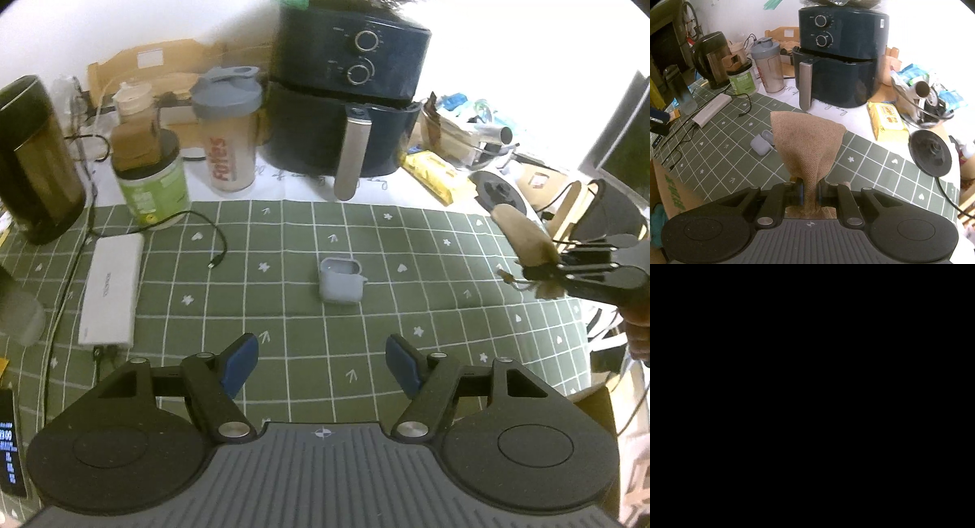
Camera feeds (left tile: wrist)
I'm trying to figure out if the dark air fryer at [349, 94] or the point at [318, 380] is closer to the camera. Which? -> The point at [318, 380].
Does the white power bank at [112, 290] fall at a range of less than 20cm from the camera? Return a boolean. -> False
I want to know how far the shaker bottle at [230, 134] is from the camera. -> 35.2cm.
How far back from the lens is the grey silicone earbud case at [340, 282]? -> 36.9cm.
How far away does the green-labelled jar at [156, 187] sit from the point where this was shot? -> 34.0cm.
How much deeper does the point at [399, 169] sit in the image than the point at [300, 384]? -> 24.1cm.
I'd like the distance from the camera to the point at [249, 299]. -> 36.6cm.
